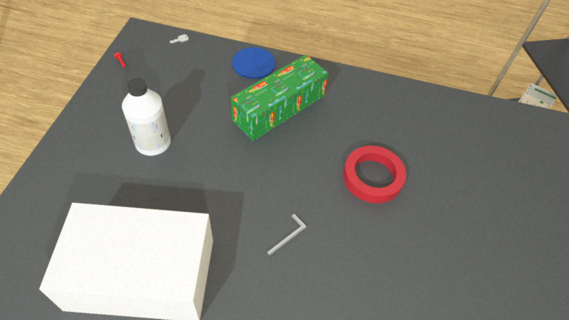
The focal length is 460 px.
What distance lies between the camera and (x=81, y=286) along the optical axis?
1.977 ft

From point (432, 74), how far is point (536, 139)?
135.2 cm

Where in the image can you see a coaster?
(253, 63)

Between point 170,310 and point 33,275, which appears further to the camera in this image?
point 33,275

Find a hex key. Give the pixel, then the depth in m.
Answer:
(289, 236), 0.758 m

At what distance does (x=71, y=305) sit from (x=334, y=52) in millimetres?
1852

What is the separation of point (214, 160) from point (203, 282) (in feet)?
0.805

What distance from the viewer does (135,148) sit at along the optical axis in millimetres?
852

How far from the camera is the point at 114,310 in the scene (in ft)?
2.154

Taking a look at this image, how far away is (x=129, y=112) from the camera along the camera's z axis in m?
0.758

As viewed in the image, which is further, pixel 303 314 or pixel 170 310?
pixel 303 314

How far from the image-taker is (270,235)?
2.509ft

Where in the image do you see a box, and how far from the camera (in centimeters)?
(278, 96), 85.5 centimeters

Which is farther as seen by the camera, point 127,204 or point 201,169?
point 201,169

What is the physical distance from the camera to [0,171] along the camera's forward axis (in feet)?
5.752

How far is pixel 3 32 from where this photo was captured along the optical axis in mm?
2201

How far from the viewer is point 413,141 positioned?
2.953 ft

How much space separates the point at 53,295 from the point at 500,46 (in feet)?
7.795

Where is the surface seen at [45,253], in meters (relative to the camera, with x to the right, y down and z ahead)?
(-0.378, 0.148, 0.724)

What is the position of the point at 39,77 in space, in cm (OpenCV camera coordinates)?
(-109.8, -36.8, 204.5)
